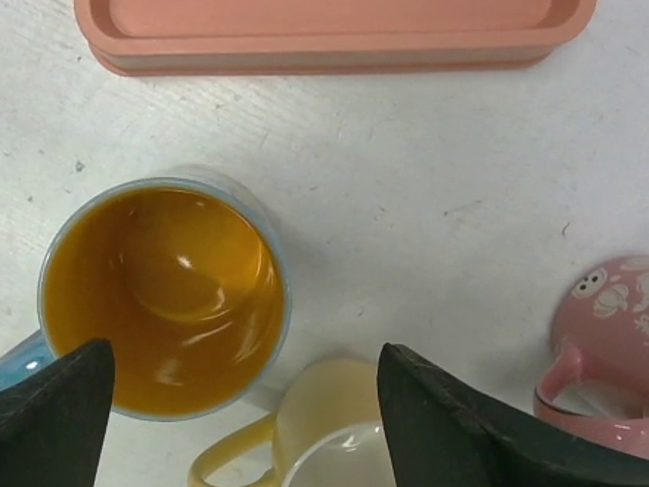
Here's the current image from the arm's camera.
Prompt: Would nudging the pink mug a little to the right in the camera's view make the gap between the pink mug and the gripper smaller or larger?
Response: larger

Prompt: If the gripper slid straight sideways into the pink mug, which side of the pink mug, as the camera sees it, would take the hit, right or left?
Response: left

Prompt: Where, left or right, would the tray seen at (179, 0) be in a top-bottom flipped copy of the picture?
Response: left

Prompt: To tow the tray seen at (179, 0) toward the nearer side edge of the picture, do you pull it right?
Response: no

